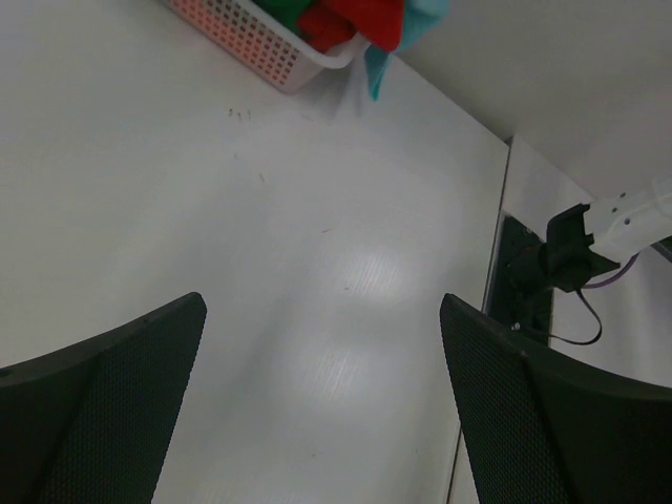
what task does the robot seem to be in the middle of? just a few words handling or folding laundry
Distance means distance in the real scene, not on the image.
What's the as-the-crow-flies distance from pixel (529, 38) to pixel (658, 268)? roughly 21.8 inches
Looking at this photo, what's the depth of pixel (391, 53)? roughly 17.5 inches
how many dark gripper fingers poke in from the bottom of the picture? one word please two
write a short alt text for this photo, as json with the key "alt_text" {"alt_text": "wrist camera view of a scuffed white tabletop with a basket of colorful cloth at the top and dark gripper fingers at the bottom"}
